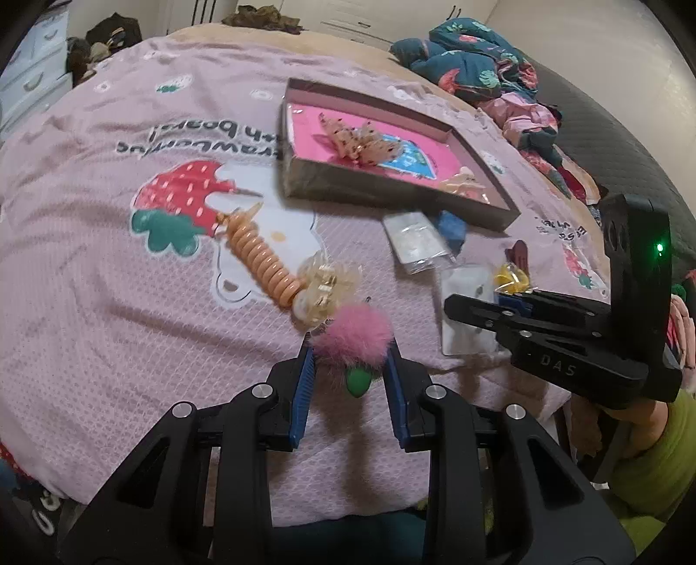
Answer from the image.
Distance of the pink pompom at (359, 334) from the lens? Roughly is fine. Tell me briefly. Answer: The pink pompom at (359, 334) sits 10 centimeters from the camera.
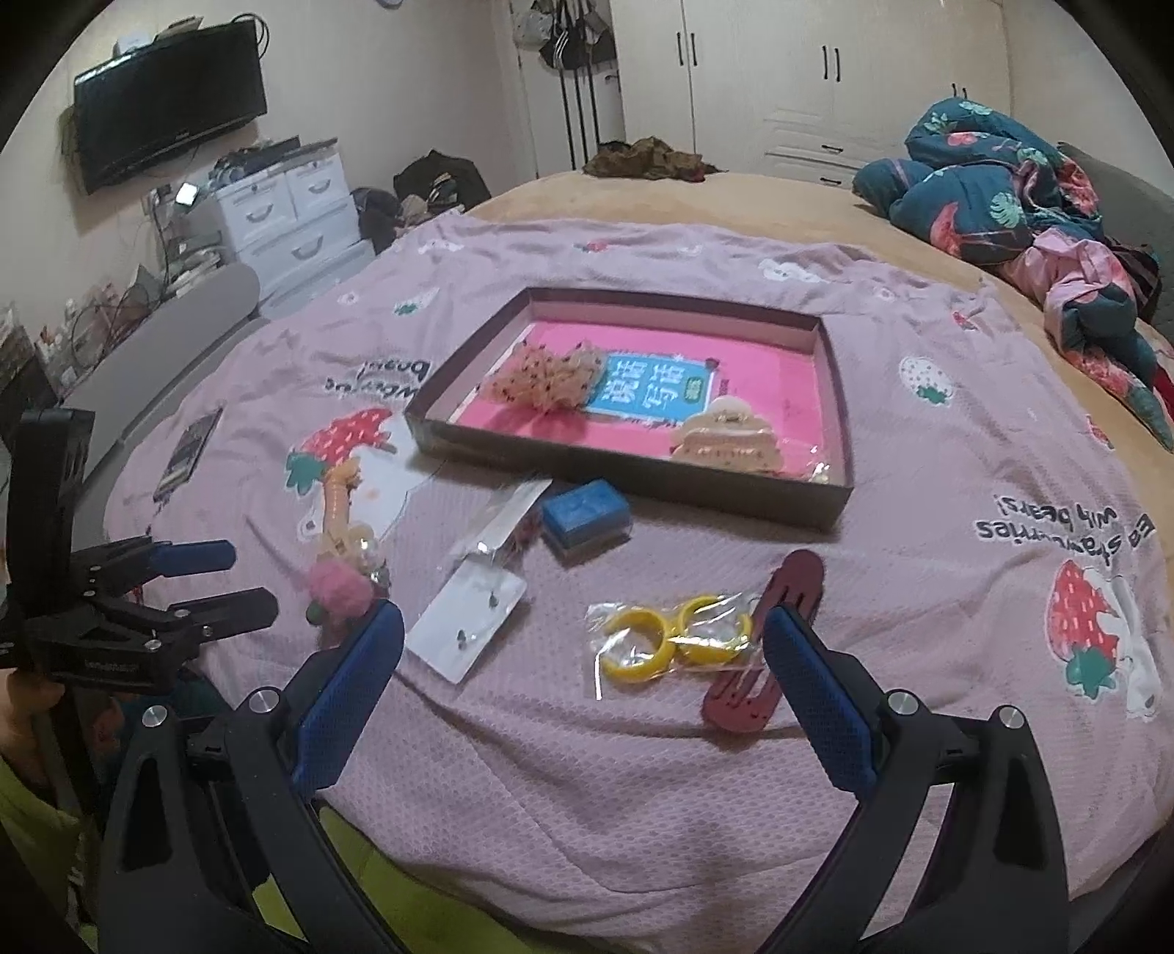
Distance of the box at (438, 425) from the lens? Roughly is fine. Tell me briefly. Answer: The box at (438, 425) sits 30 centimeters from the camera.
